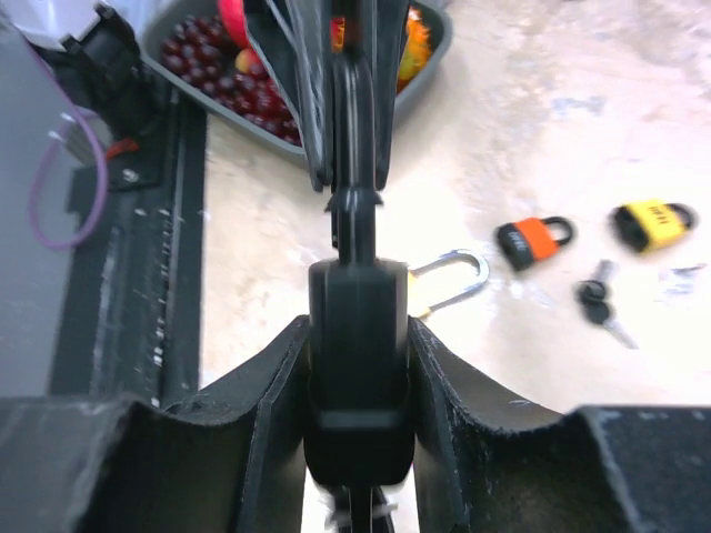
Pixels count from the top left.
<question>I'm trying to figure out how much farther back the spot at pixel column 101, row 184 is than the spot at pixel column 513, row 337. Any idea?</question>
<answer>99 mm</answer>
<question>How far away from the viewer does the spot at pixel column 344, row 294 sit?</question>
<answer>100 mm</answer>
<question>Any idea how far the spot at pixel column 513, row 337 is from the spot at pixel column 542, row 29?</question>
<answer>406 mm</answer>
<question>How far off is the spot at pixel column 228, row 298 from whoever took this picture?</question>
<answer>445 mm</answer>
